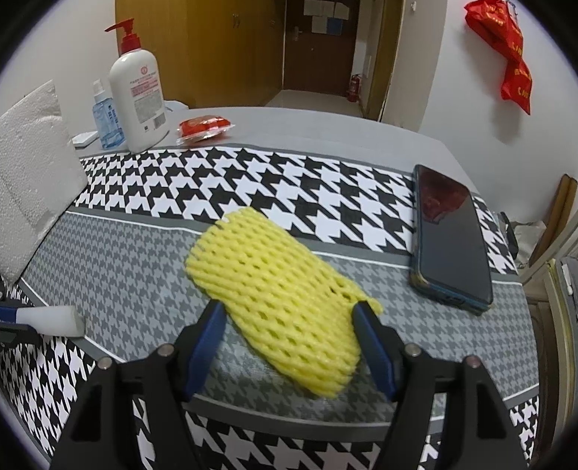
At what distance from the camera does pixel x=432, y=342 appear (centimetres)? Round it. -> 11
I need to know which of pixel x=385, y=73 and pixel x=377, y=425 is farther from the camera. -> pixel x=385, y=73
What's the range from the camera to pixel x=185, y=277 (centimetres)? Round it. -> 14
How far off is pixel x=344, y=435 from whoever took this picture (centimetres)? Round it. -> 8
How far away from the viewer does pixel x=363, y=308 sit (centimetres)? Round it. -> 10
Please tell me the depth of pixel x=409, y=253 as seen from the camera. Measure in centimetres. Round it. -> 15
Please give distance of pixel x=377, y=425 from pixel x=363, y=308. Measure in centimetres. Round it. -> 7
